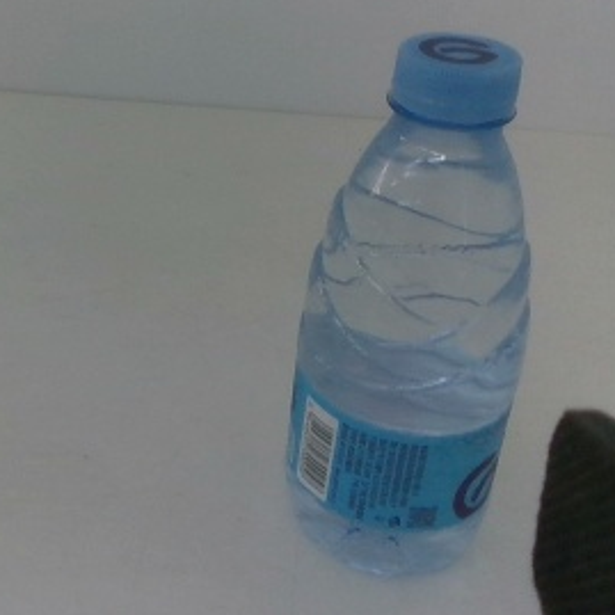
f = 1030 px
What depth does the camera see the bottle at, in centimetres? 26.9
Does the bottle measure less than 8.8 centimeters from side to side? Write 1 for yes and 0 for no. 1
